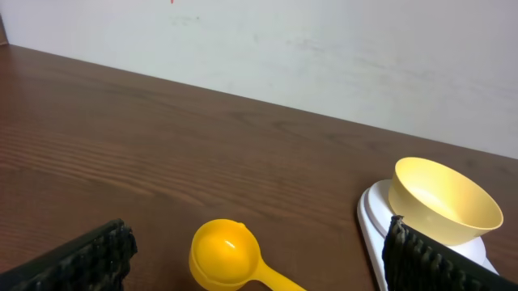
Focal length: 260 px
### Gripper-to-bright yellow scoop near x=227, y=263 alignment offset, please. Reply in plain English.
Aligning the claw with the bright yellow scoop near x=227, y=263 in the gripper's own frame takes 3.0 cm to the left and 13.1 cm down.

### Is the pale-yellow bowl near x=459, y=200 sitting left or right of the fingertips? Reply in plain English.
With respect to the fingers, the pale-yellow bowl near x=459, y=200 is located on the right.

### sideways offset the white scale near x=375, y=211 vs gripper
Reply in plain English.
The horizontal offset in the image from the tool tip to the white scale near x=375, y=211 is 14.1 cm to the right.

### How far in front of the tool tip does the bright yellow scoop near x=227, y=263 sit along the gripper's pointing direction, ignoring sideways offset? Reply in plain English.
Counting only the direction the gripper points, the bright yellow scoop near x=227, y=263 is ahead of the jaw tips by 9.7 cm.

### how far ahead along the gripper direction is the white scale near x=375, y=211
Reply in plain English.
Counting only the direction the gripper points, the white scale near x=375, y=211 is ahead of the jaw tips by 18.4 cm.

